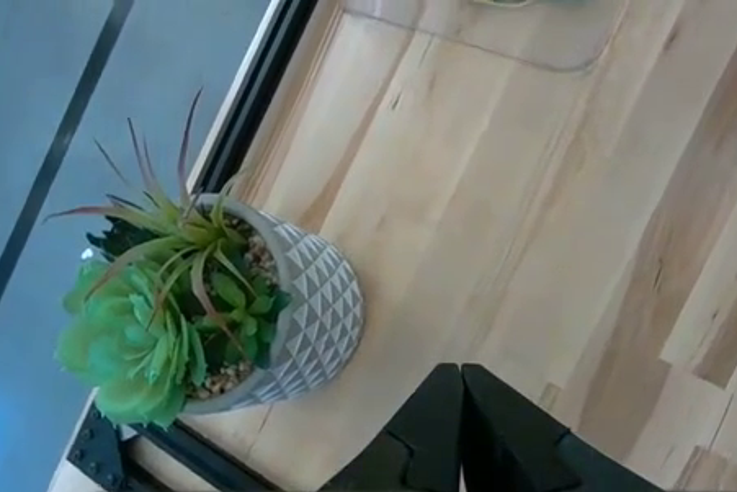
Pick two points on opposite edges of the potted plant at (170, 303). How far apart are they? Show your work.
Physical size ≈ 13.7 cm
Opposite edges: (84, 380), (268, 216)
Size in the image = √((268 − 84)² + (380 − 216)²) = 246 px
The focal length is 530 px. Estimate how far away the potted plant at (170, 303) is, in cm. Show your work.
Depth = focal length × physical size ÷ size in the image = 530 × 13.7 ÷ 246 = 29.5 cm
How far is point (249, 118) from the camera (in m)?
0.452
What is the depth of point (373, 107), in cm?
42.8
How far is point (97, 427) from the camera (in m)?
0.461
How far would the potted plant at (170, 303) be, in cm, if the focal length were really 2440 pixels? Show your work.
Depth = focal length × physical size ÷ size in the image = 2440 × 13.7 ÷ 246 = 135.9 cm
